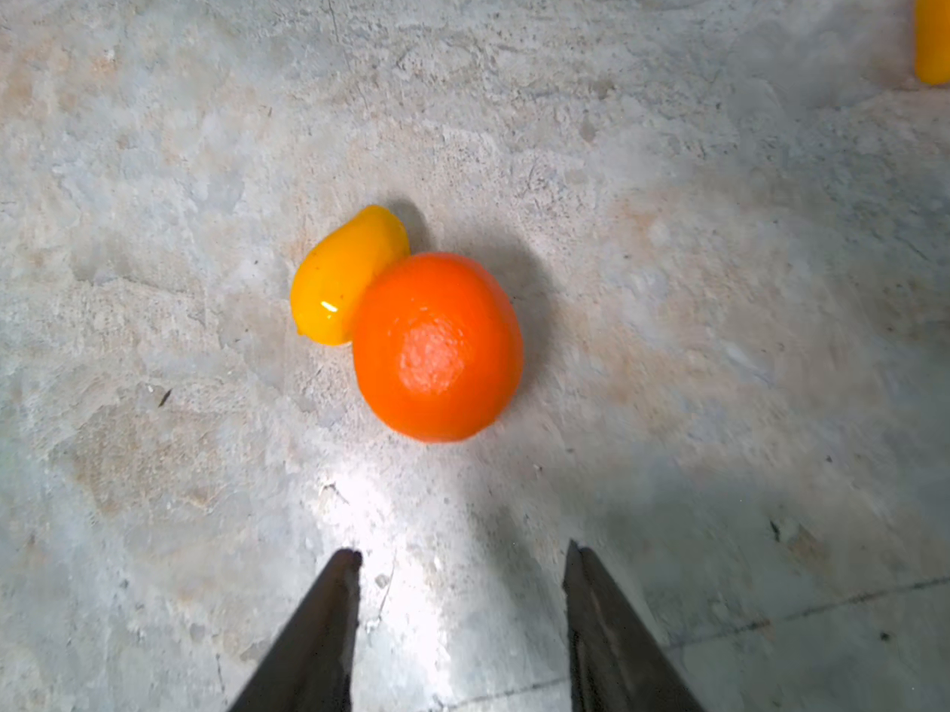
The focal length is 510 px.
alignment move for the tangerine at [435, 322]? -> 4 millimeters left, then 30 millimeters up.
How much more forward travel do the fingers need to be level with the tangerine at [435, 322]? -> Approximately 37 millimeters.
